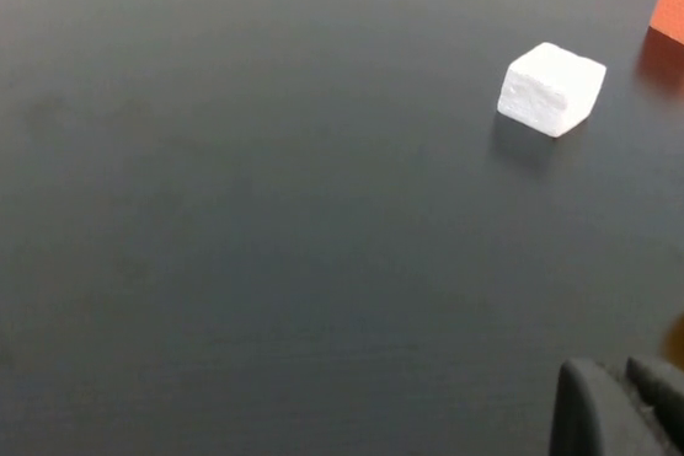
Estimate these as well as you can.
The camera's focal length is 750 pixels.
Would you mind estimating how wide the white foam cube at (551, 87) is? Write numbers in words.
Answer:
Two inches.
